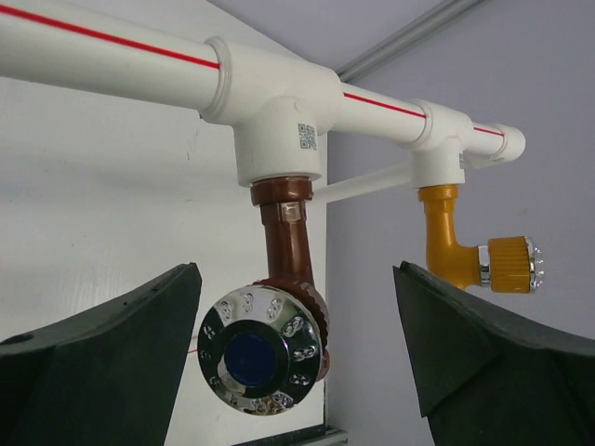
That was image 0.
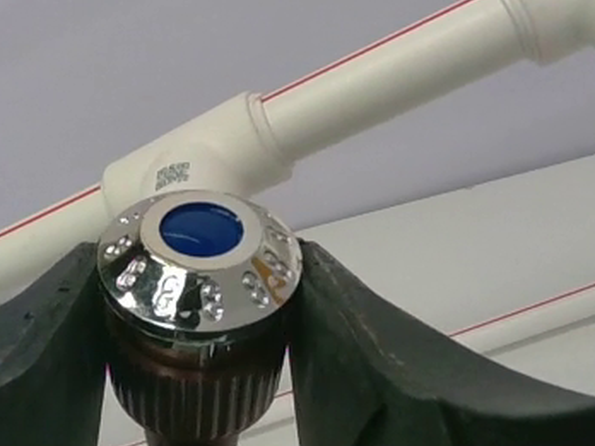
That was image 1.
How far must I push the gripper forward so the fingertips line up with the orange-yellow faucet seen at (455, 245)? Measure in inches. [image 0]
2.8
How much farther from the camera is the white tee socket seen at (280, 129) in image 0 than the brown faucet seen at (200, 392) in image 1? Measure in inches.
1.2
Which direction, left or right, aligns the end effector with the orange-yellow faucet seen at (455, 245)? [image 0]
right
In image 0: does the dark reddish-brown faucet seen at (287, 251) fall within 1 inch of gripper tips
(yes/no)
Yes.
